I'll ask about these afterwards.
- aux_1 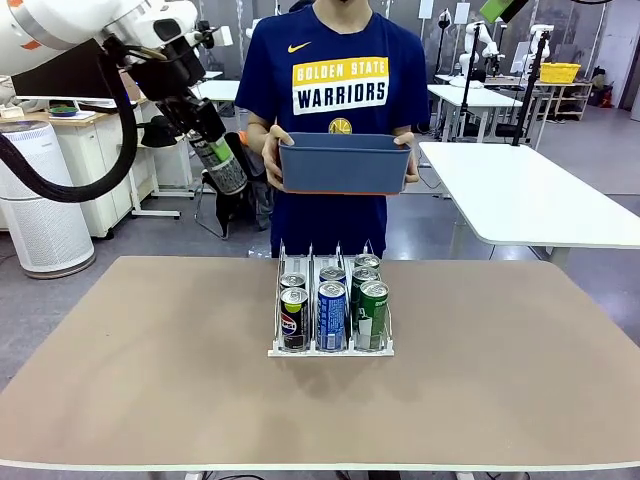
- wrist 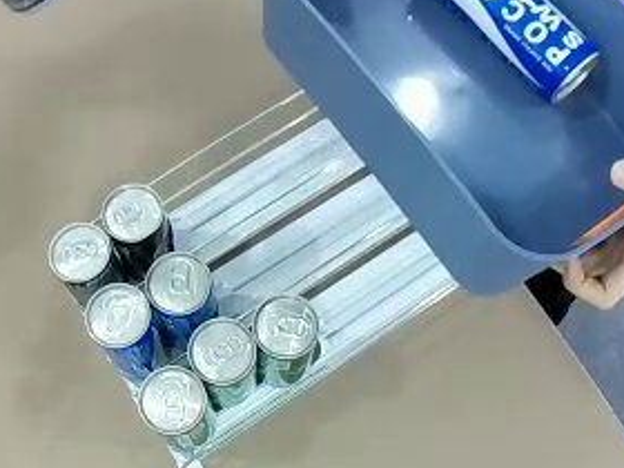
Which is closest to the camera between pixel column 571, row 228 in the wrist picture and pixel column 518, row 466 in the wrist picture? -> pixel column 571, row 228 in the wrist picture
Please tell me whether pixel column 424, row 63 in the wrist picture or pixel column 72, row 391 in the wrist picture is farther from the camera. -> pixel column 72, row 391 in the wrist picture
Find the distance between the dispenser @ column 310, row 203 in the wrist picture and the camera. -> 31.2 inches
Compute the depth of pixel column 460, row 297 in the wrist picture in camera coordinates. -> 30.3 inches
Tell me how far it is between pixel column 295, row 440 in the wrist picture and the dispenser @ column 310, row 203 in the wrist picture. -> 9.1 inches
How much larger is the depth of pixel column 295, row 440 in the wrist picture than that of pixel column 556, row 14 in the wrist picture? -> 6.8 inches
